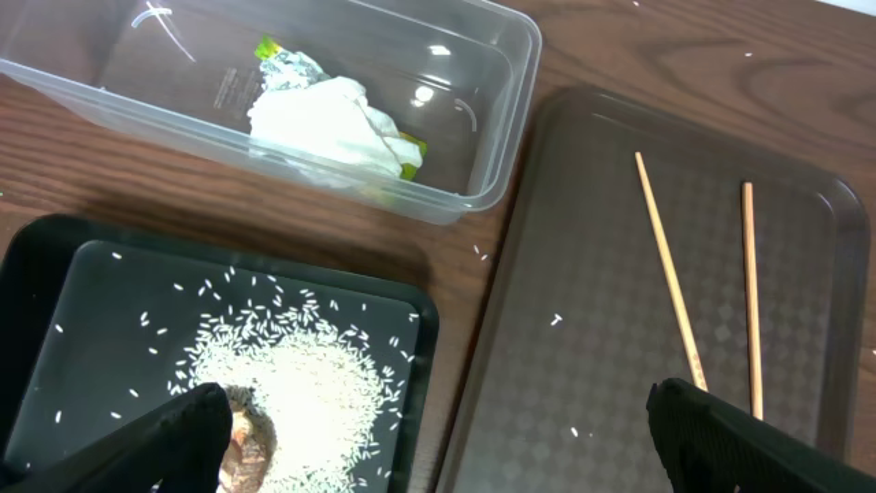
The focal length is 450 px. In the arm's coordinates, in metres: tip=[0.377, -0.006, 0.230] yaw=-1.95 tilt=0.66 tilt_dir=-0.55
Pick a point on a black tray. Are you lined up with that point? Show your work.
Black tray: at (89, 273)
Going straight down, the gripper lands at: (394, 354)
Offset right in the picture: about -0.216 m
Offset up in the picture: about 0.054 m
Picture right, in the arm's axes = (cos(yaw), sin(yaw)) = (cos(-1.95), sin(-1.95)) = (-0.370, -0.929)
Picture up, in the arm's axes = (-sin(yaw), cos(yaw)) = (0.929, -0.370)
Move = offset right * picture right + offset up * picture up = -0.216 * (-0.370, -0.929) + 0.054 * (0.929, -0.370) = (0.130, 0.181) m
Target = tip + move = (0.377, -0.006) + (0.130, 0.181) = (0.507, 0.175) m
Distance to move = sqrt(0.130^2 + 0.181^2) = 0.223 m
Lined up (within 0.02 m)? 0.223 >= 0.02, so no
